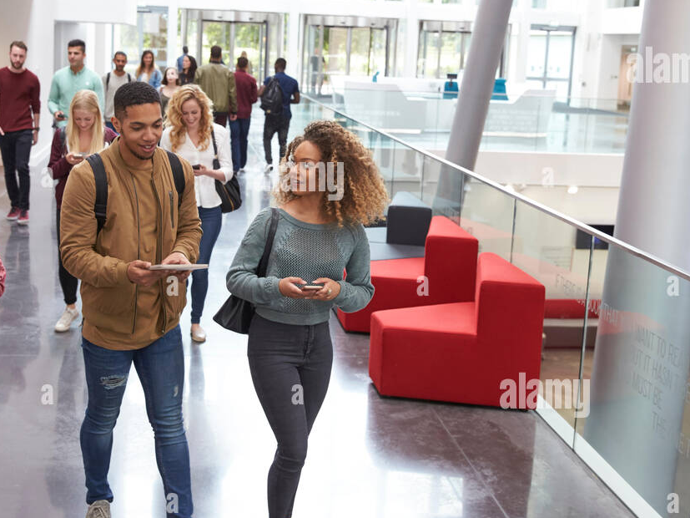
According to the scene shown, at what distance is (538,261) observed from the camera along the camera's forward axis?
6.50 meters

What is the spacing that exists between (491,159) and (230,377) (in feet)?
45.8

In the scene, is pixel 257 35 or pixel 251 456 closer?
pixel 251 456

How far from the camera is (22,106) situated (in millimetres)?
10430

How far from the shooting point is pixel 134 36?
30342 mm

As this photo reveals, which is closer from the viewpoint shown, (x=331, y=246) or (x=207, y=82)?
(x=331, y=246)

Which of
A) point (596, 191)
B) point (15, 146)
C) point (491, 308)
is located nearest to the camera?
point (491, 308)

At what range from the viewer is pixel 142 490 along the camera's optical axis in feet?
15.2

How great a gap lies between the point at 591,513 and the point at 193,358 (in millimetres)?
3044

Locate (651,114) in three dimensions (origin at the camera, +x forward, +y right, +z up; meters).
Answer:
(6.32, 2.00, 0.95)

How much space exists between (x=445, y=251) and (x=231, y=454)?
2957 millimetres

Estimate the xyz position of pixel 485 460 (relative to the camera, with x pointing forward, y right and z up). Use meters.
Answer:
(5.37, 0.77, -1.11)

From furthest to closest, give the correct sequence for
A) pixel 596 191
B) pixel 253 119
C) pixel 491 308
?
pixel 253 119, pixel 596 191, pixel 491 308

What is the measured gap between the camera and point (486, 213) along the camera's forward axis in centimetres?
752

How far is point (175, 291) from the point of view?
12.5 feet

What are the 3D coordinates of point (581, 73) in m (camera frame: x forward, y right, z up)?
(32.65, 8.01, 6.32)

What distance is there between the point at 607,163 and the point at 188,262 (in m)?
17.7

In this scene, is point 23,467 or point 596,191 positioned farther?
point 596,191

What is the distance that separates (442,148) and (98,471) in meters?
14.7

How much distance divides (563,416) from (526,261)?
1.18m

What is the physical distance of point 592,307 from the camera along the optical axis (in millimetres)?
5780

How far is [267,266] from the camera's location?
3818 millimetres

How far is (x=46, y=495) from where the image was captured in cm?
450
